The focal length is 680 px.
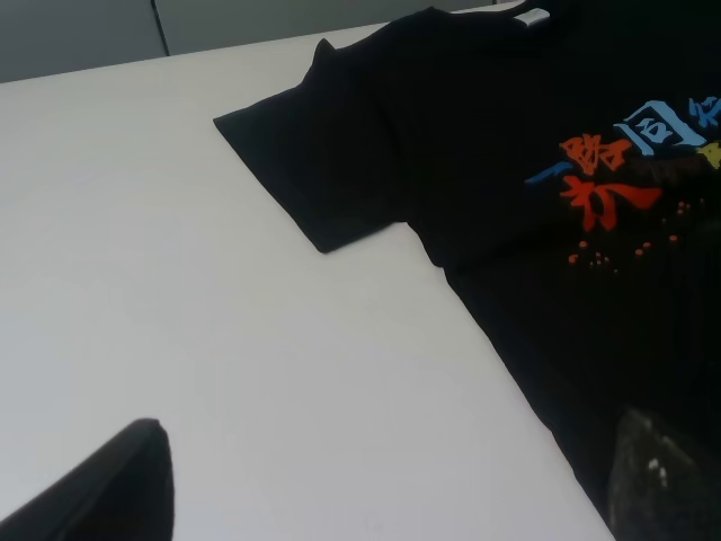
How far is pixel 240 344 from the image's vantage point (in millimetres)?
443

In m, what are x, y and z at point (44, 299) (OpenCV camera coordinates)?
(-0.213, 0.022, 0.468)

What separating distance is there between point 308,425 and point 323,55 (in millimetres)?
367

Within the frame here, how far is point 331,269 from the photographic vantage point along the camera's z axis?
0.481 meters

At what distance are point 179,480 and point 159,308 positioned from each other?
12.4cm

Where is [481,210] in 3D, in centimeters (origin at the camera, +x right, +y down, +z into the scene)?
(9.0, -4.1, 50.1)

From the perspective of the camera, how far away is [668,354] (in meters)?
0.425

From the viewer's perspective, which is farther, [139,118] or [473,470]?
[139,118]

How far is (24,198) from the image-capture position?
53.0cm

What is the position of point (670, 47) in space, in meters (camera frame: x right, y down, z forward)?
(0.280, -0.197, 0.623)

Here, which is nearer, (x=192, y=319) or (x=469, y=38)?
(x=192, y=319)

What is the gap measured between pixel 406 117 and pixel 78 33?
14.26 inches

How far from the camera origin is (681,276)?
1.523 ft

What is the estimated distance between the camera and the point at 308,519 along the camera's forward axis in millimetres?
370

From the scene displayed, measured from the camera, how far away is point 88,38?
2.310 feet

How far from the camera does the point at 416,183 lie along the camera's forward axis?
0.528m

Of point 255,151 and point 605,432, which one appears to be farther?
point 255,151

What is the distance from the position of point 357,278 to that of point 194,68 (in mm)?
292

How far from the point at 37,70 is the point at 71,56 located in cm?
3.7

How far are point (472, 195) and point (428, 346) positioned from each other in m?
0.133

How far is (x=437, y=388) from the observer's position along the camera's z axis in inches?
16.54
